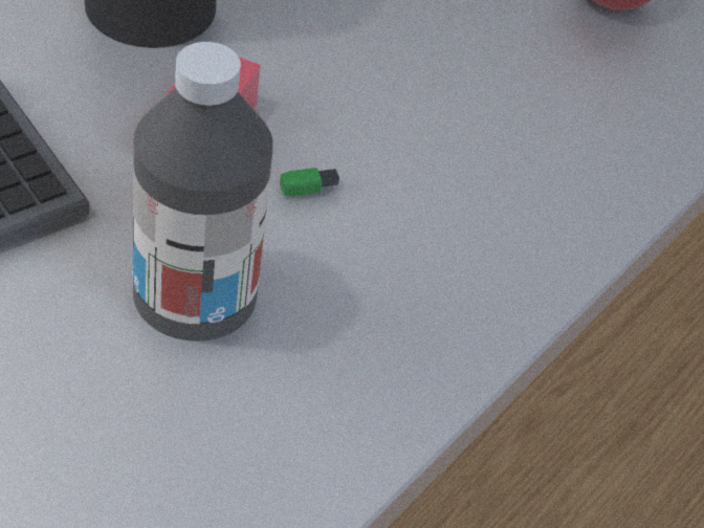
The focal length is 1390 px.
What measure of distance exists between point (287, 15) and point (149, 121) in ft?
0.958

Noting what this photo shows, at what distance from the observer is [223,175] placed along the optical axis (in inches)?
25.95

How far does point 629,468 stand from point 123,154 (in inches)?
39.59

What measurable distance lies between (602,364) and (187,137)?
3.933 ft

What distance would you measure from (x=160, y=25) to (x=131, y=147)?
0.319ft

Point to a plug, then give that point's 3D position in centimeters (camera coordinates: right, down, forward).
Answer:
[307,181], at (-2.6, -4.9, 81.8)

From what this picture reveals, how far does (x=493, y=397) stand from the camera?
0.745 meters

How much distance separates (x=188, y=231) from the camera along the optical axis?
0.680 metres

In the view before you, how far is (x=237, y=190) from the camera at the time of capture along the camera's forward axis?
0.666m

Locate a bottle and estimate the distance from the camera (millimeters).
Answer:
[200,200], 664 millimeters

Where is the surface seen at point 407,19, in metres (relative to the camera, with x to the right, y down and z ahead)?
(0.038, -0.168, 0.951)

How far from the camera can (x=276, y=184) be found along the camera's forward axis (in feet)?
2.724

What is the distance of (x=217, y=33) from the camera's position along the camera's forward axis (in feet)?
3.010

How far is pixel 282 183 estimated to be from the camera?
2.697 ft

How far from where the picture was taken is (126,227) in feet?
2.601

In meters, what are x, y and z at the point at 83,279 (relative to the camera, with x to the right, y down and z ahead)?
(-0.149, 0.008, 0.764)
